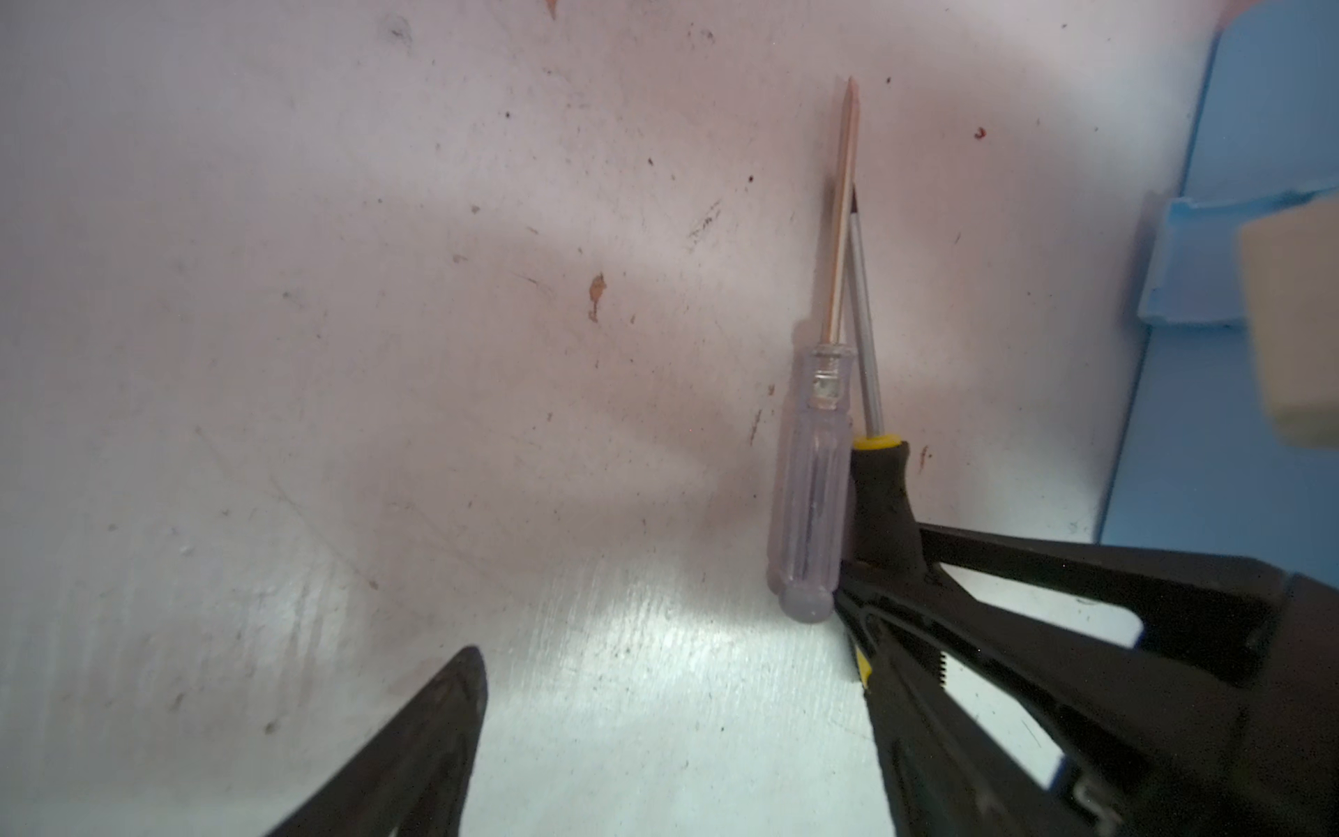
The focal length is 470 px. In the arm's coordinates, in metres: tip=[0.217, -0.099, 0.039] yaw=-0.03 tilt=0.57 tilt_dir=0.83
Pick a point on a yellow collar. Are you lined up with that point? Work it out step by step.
Yellow collar: at (878, 443)
Where the gripper would land: (620, 609)
Offset right in the picture ≈ 0.081 m
Offset up in the picture ≈ 0.038 m
Picture right, in the arm's axes = (cos(yaw), sin(yaw)) = (cos(-0.03), sin(-0.03)) = (1.000, -0.030)
Picture up, in the arm's axes = (-sin(yaw), cos(yaw)) = (0.030, 1.000)
Move = offset right * picture right + offset up * picture up = 0.081 * (1.000, -0.030) + 0.038 * (0.030, 1.000) = (0.082, 0.036) m
Goal = tip + move = (0.217, -0.099) + (0.082, 0.036) = (0.299, -0.063) m
Length of the move = sqrt(0.082^2 + 0.036^2) = 0.090 m
Lined up (within 0.02 m)? 0.090 >= 0.02, so no
